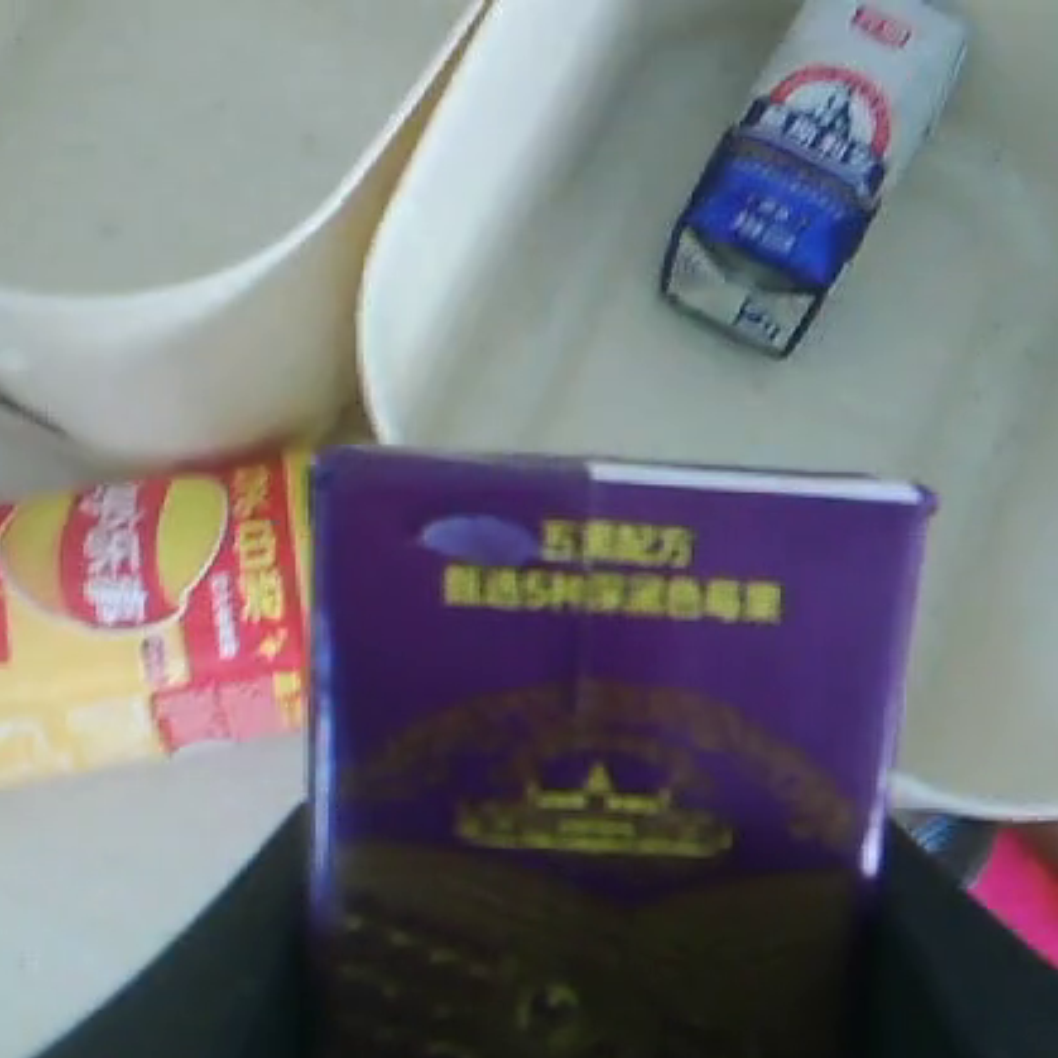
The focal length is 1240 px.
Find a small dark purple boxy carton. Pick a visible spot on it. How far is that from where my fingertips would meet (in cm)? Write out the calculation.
Where the fingertips would meet: pixel (574, 883), depth ≈ 12.0 cm
Small dark purple boxy carton: pixel (609, 710), depth ≈ 8.8 cm
Forward = object depth − fingertip depth = 8.8 − 12.0 = -3.2 cm
Right of the fingertips ≈ 0.3 cm
Down from the fingertips ≈ -2.1 cm
Distance = √(forward² + right² + down²) = √((-3.2)² + 0.3² + (-2.1)²) = 3.8 cm
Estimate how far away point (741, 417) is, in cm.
37.5
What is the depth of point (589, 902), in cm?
9.2
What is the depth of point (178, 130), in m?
0.381
